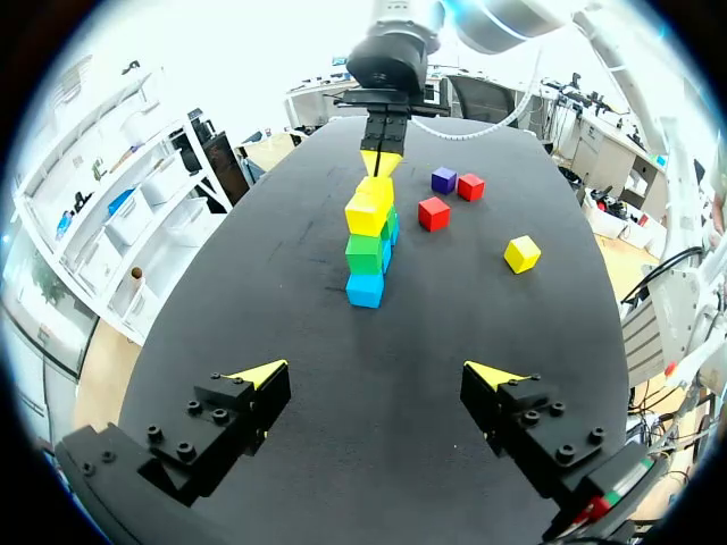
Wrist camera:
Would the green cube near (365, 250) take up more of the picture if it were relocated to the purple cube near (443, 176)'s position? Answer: no
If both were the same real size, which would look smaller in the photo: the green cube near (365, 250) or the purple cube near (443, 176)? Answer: the purple cube
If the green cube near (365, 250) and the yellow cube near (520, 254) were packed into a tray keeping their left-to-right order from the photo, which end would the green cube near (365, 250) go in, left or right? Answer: left
